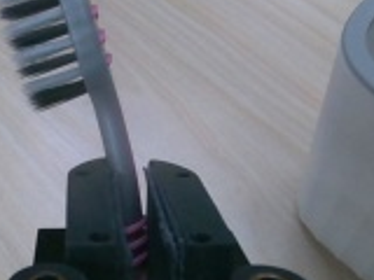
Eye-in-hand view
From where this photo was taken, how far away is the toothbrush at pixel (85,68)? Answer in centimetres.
8.9 centimetres

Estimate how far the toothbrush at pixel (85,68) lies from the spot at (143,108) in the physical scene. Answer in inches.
7.7 inches

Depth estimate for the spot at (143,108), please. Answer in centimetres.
28.4 centimetres

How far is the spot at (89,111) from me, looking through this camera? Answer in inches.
11.2 inches

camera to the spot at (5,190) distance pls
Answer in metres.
0.261 metres

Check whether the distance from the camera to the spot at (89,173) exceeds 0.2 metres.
nope

